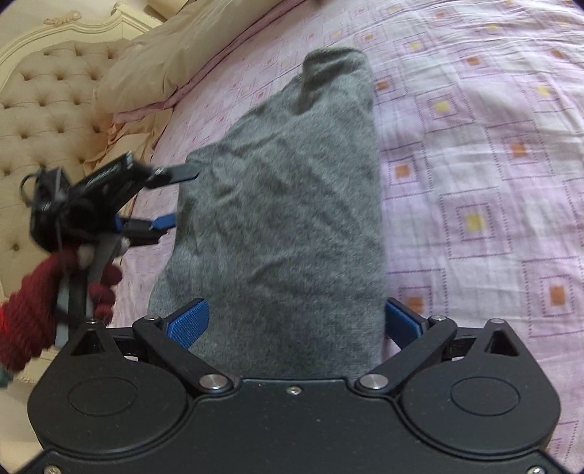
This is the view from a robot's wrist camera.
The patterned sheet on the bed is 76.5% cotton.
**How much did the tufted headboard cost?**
I can't tell the headboard's price from this photo.

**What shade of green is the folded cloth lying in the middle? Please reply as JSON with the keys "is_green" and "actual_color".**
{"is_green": false, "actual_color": "dark grey"}

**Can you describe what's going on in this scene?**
A dark grey cloth lies in a loosely folded bundle on a bed covered with a pale pinkish-purple patterned sheet. A black gripper with blue parts reaches in from the bottom of the view, and a second dark device is at the left beside a red sleeve or glove. A beige tufted surface, probably a headboard, is in the upper left.

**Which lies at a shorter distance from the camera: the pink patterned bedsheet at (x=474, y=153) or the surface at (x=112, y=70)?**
pink patterned bedsheet at (x=474, y=153)

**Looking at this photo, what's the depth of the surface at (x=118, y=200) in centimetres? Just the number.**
22.9

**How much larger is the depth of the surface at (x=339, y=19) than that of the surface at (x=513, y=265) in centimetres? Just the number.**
18.4

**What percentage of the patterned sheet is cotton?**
76.5% cotton

